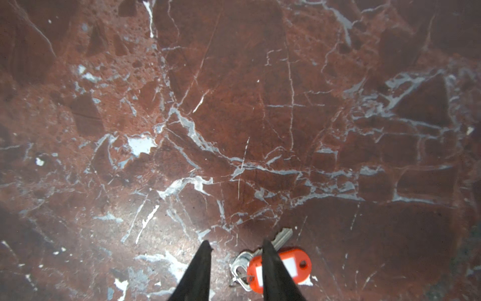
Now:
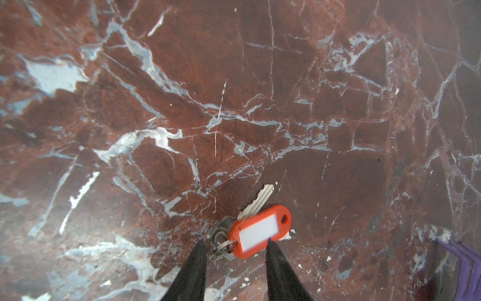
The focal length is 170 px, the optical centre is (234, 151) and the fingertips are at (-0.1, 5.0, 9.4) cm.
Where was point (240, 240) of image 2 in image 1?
[257, 275]
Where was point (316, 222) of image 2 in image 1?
[344, 274]
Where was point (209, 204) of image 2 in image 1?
[232, 238]
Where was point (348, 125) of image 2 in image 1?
[388, 172]
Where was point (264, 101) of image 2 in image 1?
[283, 152]
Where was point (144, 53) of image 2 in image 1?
[190, 124]
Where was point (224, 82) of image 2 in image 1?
[247, 139]
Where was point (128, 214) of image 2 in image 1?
[174, 237]
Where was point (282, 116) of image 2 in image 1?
[302, 165]
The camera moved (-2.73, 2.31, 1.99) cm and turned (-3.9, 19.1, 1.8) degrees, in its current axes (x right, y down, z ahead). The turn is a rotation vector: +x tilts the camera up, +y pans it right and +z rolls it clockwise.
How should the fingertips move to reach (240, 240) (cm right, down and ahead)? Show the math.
Same point in image 1: (257, 275)
Lens distortion: small
Without the rotation = (257, 275) rotated by (3.9, -19.1, -1.8) degrees = (204, 259)
Shift in x = 204 − 240 = -36 px
Pixels from centre = 204 − 234 = -30 px
Depth = (focal length × move right − pixels from centre × move ahead) ÷ shift = (170 × (-2.73) − (-30) × 1.99) ÷ (-36) = (-464.1 − (-59.7)) ÷ (-36) = -404.4 ÷ (-36) = 11.2 cm
Right of the camera ≈ 0.4 cm
Down from the camera ≈ 5.5 cm
From the fingertips = (right, down, depth) − fingertips = (0.4, 5.5, 11.2) − (-0.1, 5.0, 9.4) = (0.5, 0.5, 1.8) cm
Would closing now pinch that exact spot? maybe
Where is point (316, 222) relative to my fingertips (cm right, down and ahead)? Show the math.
Same point in image 1: (344, 274)
Lens distortion: small
Without the rotation = (344, 274) rotated by (3.9, -19.1, -1.8) degrees = (276, 240)
Shift in x = 276 − 316 = -40 px
Pixels from centre = 276 − 234 = 42 px
Depth = (focal length × move right − pixels from centre × move ahead) ÷ shift = (170 × (-2.73) − 42 × 1.99) ÷ (-40) = (-464.1 − 83.58) ÷ (-40) = -547.68 ÷ (-40) = 13.7 cm
Right of the camera ≈ 6.7 cm
Down from the camera ≈ 5.3 cm
From the fingertips = (right, down, depth) − fingertips = (6.7, 5.3, 13.7) − (-0.1, 5.0, 9.4) = (6.8, 0.3, 4.3) cm
Would closing now pinch that exact spot? no
